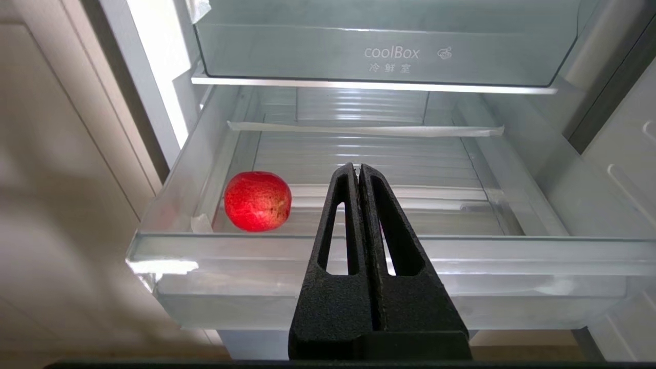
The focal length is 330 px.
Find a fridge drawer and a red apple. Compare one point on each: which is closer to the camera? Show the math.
Fridge drawer: at (273, 266), depth ≈ 30.3 cm
Red apple: at (258, 201), depth ≈ 42.9 cm
Compare the depths: 30.3 < 42.9
Closer to the camera: fridge drawer
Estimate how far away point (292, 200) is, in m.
0.487
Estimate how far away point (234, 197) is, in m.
0.427
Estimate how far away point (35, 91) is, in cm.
42.9
